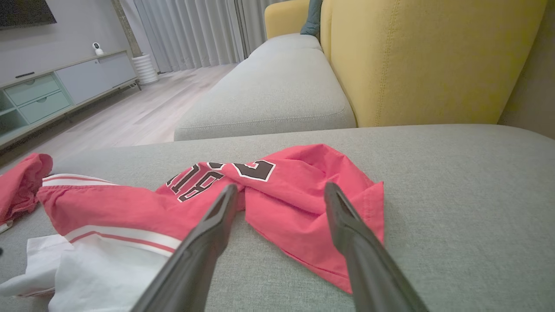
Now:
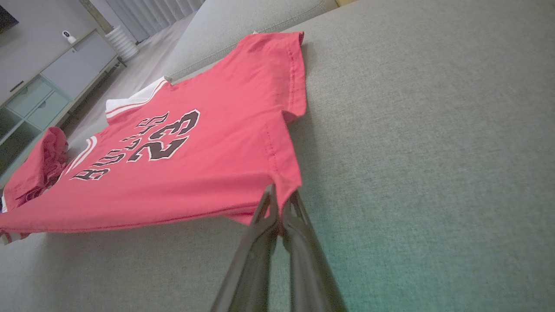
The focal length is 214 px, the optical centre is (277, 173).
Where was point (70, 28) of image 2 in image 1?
[101, 42]
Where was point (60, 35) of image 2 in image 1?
[90, 45]
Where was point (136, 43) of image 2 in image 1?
[158, 73]
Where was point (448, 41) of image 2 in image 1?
[474, 219]
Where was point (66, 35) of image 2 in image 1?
[96, 47]
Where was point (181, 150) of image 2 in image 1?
hidden
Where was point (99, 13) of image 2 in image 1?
[134, 39]
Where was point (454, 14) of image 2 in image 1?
[476, 187]
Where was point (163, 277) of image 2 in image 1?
out of view
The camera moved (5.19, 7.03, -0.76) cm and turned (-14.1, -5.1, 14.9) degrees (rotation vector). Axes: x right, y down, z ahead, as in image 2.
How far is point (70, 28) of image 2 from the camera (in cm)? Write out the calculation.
Same point in image 1: (101, 42)
Lens distortion: too large to triangulate
Depth by eye ≈ 243.7 cm
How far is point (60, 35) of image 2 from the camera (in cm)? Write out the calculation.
Same point in image 1: (90, 45)
Lens distortion: too large to triangulate
Depth by eye ≈ 232.8 cm
